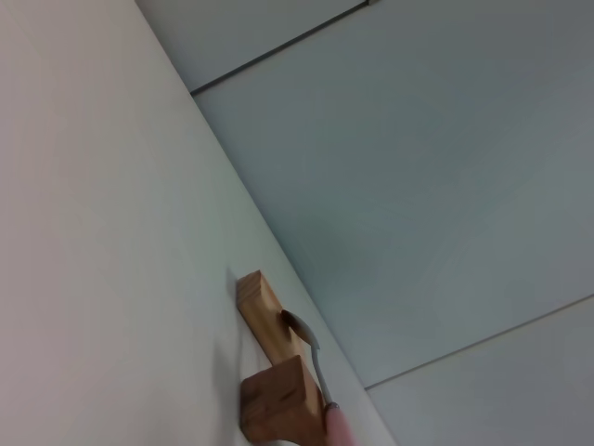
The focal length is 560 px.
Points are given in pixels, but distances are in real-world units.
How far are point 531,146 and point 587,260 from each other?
0.545 feet

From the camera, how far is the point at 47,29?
0.224 meters

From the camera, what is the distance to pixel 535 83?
0.491 meters

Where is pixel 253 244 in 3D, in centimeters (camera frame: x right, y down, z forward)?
(-2.8, 1.5, 42.3)

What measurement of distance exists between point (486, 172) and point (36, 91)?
0.433m

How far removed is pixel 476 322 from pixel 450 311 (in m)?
0.038

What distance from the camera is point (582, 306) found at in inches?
25.18

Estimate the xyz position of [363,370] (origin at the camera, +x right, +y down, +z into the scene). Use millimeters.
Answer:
(83, 166, 647)

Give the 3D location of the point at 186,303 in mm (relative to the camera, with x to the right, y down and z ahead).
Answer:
(-42, 32, 230)

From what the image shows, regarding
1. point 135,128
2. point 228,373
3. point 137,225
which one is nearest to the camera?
point 137,225

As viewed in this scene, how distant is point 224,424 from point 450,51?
0.372 metres

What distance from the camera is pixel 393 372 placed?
0.655m

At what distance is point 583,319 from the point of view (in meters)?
0.651

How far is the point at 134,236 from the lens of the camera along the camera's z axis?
0.689 feet

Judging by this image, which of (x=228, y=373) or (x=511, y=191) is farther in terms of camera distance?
(x=511, y=191)

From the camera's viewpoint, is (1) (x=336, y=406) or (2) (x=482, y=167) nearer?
(1) (x=336, y=406)

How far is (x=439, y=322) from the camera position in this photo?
62.3 cm

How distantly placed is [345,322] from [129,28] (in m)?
0.372

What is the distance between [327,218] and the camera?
0.536 metres

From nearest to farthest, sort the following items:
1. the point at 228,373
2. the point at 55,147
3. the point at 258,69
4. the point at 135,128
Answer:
the point at 55,147 → the point at 228,373 → the point at 135,128 → the point at 258,69

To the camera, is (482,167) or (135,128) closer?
(135,128)

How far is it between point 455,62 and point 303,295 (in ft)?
0.810

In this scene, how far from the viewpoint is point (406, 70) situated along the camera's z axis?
47.2 centimetres
